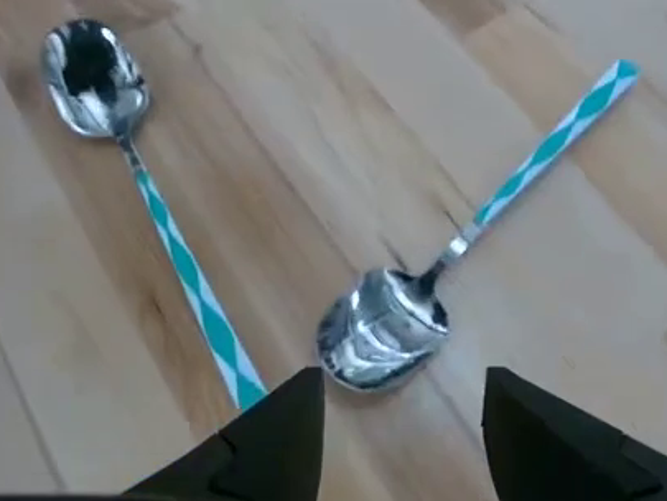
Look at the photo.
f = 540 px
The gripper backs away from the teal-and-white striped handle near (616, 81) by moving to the left.
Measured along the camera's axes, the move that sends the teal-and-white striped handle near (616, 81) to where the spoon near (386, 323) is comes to 9.4 cm to the left, 9.4 cm down and 3.7 cm back.
